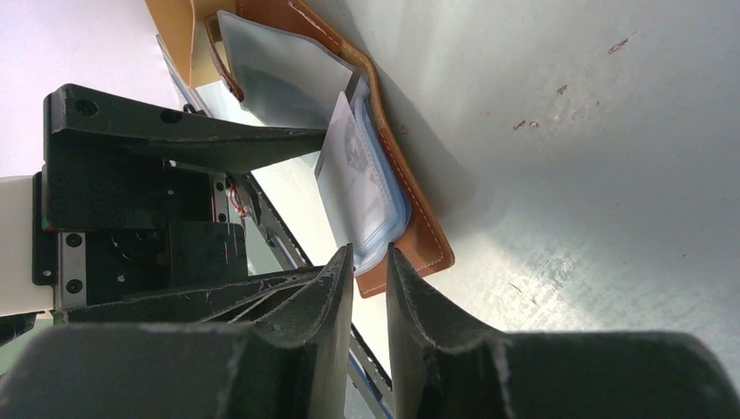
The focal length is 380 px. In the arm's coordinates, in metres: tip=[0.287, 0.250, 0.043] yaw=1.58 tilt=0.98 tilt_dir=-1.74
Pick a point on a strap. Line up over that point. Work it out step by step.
Strap: pixel (211, 21)
Spot straight below the gripper: (392, 240)
Gap right in the picture ≈ -0.135 m
Gap up in the picture ≈ 0.054 m
Picture right, in the arm's axes = (cos(yaw), sin(yaw)) = (cos(1.58), sin(1.58)) = (-0.009, 1.000)
Picture up, in the arm's axes = (-sin(yaw), cos(yaw)) = (-1.000, -0.009)
Move = gap right × picture right + gap up × picture up = -0.135 × (-0.009, 1.000) + 0.054 × (-1.000, -0.009) = (-0.053, -0.135) m
New position = tip + move = (0.287, 0.250) + (-0.053, -0.135) = (0.234, 0.115) m
Length of the move = √((-0.053)² + (-0.135)²) = 0.145 m
Lined up already (within 0.02 m)? 0.145 ≥ 0.02, so no
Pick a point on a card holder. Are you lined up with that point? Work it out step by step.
Card holder: pixel (435, 262)
Spot straight below the gripper: (392, 240)
Gap right in the picture ≈ 0.016 m
Gap up in the picture ≈ -0.005 m
Picture right, in the arm's axes = (cos(yaw), sin(yaw)) = (cos(1.58), sin(1.58)) = (-0.009, 1.000)
Picture up, in the arm's axes = (-sin(yaw), cos(yaw)) = (-1.000, -0.009)
Move = gap right × picture right + gap up × picture up = 0.016 × (-0.009, 1.000) + (-0.005) × (-1.000, -0.009) = (0.005, 0.016) m
New position = tip + move = (0.287, 0.250) + (0.005, 0.016) = (0.292, 0.266) m
Length of the move = √(0.005² + 0.016²) = 0.017 m
Lined up (within 0.02 m)? 0.017 < 0.02, so yes
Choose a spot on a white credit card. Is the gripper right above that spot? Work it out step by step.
White credit card: pixel (352, 194)
Spot straight below the gripper: (392, 240)
Gap right in the picture ≈ -0.031 m
Gap up in the picture ≈ 0.002 m
Picture right, in the arm's axes = (cos(yaw), sin(yaw)) = (cos(1.58), sin(1.58)) = (-0.009, 1.000)
Picture up, in the arm's axes = (-sin(yaw), cos(yaw)) = (-1.000, -0.009)
Move = gap right × picture right + gap up × picture up = -0.031 × (-0.009, 1.000) + 0.002 × (-1.000, -0.009) = (-0.002, -0.031) m
New position = tip + move = (0.287, 0.250) + (-0.002, -0.031) = (0.285, 0.219) m
Length of the move = √((-0.002)² + (-0.031)²) = 0.031 m
Lined up (within 0.02 m)? 0.031 ≥ 0.02, so no
